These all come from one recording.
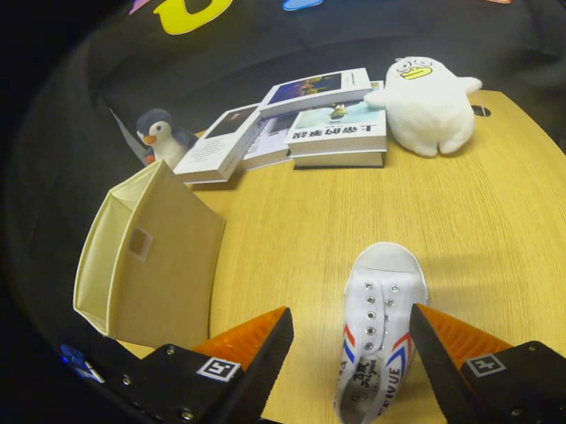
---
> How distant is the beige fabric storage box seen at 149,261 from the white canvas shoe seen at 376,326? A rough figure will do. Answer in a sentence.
Measured in 3D, the distance from the white canvas shoe seen at 376,326 to the beige fabric storage box seen at 149,261 is 27 cm.
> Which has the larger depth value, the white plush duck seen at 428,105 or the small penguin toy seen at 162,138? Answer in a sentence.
Comparing the white plush duck seen at 428,105 with the small penguin toy seen at 162,138, the object at greater depth is the small penguin toy.
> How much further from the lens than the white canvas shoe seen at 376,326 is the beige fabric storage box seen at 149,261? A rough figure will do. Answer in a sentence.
The difference in camera distance, the beige fabric storage box seen at 149,261 minus the white canvas shoe seen at 376,326, is 7 cm.
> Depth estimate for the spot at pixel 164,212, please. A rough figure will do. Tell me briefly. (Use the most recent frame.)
The spot at pixel 164,212 sits 29 cm from the camera.
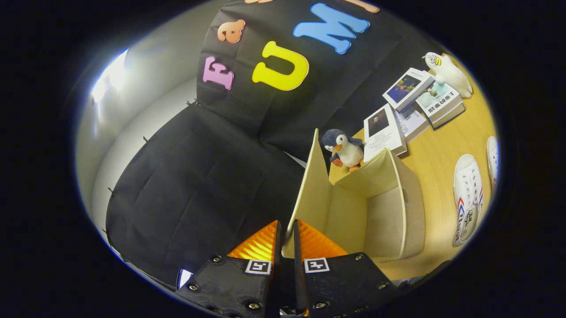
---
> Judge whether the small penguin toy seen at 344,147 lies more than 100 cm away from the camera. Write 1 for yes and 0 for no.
0
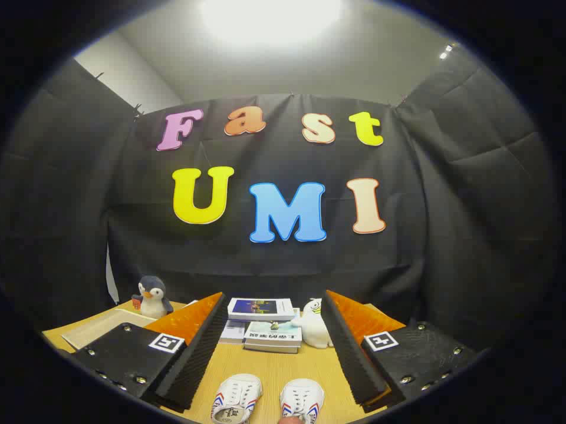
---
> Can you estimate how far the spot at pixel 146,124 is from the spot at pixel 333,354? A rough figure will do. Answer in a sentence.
The estimated distance from the spot at pixel 146,124 to the spot at pixel 333,354 is 171 cm.
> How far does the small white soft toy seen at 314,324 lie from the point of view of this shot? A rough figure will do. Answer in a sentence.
The range from the camera to the small white soft toy seen at 314,324 is 47 cm.
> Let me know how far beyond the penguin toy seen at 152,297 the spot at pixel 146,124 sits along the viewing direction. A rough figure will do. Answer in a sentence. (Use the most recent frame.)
The extra depth of the spot at pixel 146,124 over the penguin toy seen at 152,297 is 47 cm.
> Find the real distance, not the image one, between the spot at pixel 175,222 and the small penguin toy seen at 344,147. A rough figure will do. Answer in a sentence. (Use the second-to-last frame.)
The vector from the spot at pixel 175,222 to the small penguin toy seen at 344,147 has a length of 95 cm.
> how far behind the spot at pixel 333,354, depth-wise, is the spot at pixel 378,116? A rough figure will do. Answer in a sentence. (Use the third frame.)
The range offset of the spot at pixel 378,116 beyond the spot at pixel 333,354 is 63 cm.
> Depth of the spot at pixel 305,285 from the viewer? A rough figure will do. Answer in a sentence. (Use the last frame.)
The depth at the spot at pixel 305,285 is 88 cm.
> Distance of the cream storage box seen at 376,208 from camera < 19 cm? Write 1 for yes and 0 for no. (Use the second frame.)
0
